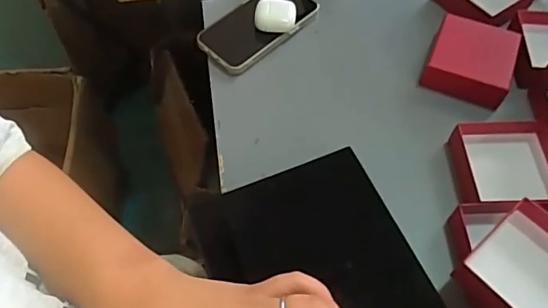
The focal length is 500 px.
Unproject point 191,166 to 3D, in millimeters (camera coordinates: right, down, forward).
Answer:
(-155, 22, 932)

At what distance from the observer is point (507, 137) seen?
53.1 cm

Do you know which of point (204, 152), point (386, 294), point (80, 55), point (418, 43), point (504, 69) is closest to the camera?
point (386, 294)

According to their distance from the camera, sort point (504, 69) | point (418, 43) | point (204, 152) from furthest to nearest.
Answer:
point (204, 152), point (418, 43), point (504, 69)

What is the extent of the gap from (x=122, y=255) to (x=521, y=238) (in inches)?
13.22

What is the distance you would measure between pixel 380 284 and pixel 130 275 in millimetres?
208

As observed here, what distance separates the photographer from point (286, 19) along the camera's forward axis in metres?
0.59

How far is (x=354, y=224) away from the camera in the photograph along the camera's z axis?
17.21 inches

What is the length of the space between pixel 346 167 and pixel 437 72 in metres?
0.17

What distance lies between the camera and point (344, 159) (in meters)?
0.47

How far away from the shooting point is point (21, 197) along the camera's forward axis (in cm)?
35.6

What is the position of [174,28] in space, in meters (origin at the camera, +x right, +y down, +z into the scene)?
(-0.217, -0.273, 1.075)

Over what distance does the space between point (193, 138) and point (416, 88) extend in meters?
0.46

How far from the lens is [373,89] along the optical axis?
590mm

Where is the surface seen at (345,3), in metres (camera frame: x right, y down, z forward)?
(0.093, -0.196, 0.644)

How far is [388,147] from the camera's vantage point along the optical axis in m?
0.58

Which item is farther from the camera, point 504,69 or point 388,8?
point 388,8

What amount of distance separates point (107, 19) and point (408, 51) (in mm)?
822

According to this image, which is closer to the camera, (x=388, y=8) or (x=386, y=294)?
(x=386, y=294)

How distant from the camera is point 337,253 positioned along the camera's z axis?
1.399ft

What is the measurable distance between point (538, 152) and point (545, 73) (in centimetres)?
8.7

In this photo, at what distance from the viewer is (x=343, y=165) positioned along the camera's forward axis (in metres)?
0.47

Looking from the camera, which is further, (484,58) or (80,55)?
(80,55)
